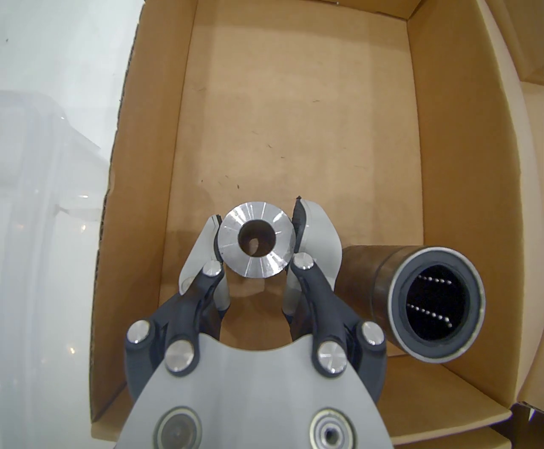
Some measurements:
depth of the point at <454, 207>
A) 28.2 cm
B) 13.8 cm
B
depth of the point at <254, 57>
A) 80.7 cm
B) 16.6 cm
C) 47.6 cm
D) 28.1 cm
B
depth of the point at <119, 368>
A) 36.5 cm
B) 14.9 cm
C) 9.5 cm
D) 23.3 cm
C
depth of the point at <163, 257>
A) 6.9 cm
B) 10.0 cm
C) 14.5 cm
C
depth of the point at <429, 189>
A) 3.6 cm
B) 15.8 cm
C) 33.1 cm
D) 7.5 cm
B
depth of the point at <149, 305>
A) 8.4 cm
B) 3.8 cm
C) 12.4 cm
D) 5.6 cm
C
